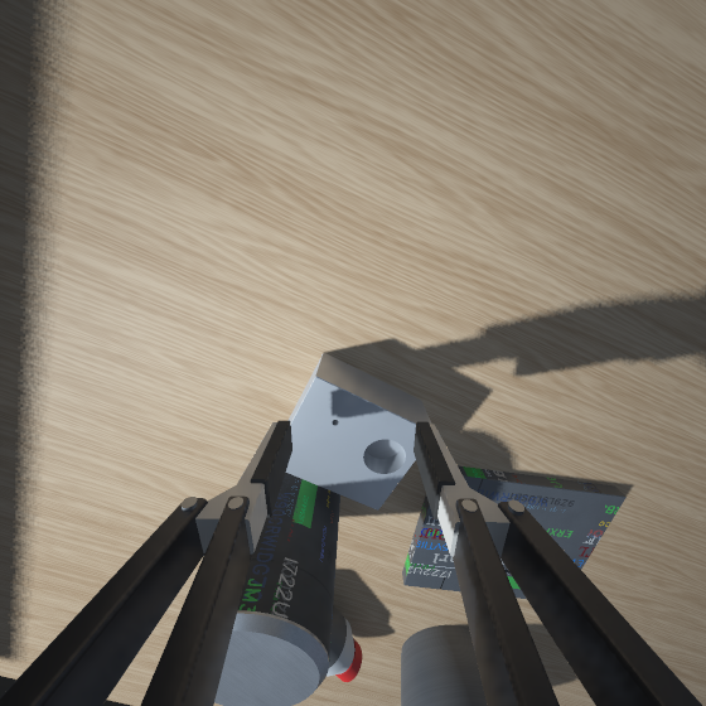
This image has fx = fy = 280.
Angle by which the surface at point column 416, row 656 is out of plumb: 9°
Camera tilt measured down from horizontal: 70°
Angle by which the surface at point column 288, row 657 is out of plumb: 90°
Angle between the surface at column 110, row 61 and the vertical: 90°
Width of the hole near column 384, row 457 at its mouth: 2.6 cm
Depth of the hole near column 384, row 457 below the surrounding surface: 1.4 cm
